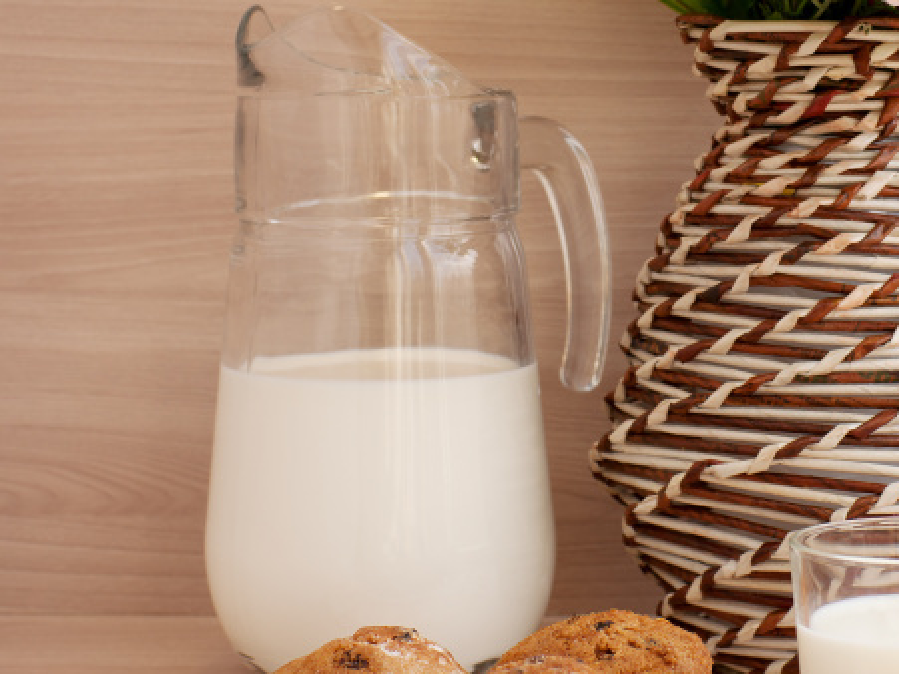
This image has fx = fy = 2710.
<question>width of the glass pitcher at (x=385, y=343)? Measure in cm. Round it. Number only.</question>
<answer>13</answer>
